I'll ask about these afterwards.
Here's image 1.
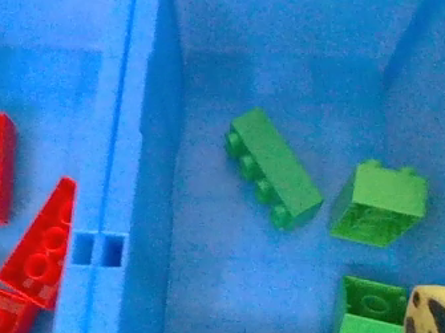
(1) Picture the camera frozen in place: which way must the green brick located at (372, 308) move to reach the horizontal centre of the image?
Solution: left
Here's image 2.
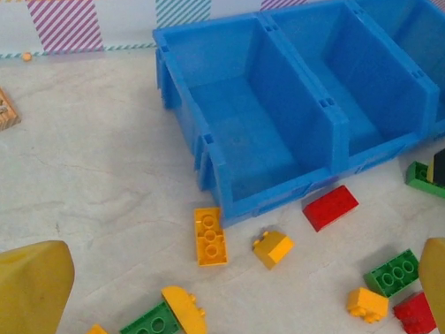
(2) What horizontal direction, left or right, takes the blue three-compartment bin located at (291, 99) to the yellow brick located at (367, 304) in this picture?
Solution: right
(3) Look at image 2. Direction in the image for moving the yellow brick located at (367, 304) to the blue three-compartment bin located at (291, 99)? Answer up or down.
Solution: up
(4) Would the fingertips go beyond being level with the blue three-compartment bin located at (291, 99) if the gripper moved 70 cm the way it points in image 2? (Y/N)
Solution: Y.
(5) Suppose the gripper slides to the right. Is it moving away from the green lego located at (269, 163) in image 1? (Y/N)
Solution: N.
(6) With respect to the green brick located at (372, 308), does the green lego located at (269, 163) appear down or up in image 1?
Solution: up
